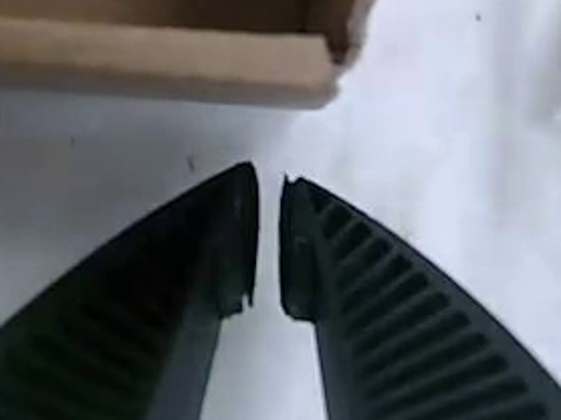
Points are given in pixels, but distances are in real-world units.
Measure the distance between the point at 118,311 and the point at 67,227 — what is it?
0.056m

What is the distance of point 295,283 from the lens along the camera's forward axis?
131mm

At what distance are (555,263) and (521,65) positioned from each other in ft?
0.118

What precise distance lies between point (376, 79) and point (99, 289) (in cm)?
6.9

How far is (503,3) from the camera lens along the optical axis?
156 mm

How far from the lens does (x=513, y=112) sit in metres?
0.160

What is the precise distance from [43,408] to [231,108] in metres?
0.078

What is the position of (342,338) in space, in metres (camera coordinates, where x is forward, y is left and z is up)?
(0.107, -0.007, -0.015)

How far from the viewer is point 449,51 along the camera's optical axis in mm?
159

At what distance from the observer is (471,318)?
108 millimetres

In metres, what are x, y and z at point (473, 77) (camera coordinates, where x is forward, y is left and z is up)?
(0.160, -0.034, 0.023)

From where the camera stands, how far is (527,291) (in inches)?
6.50

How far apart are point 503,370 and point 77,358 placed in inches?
1.81

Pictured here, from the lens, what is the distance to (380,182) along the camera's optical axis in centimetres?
16.3

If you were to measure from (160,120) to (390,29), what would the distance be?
0.044 m

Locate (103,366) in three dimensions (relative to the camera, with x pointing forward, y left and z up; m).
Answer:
(0.101, 0.019, -0.017)

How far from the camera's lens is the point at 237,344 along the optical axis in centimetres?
16.2

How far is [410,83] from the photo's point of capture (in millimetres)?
160
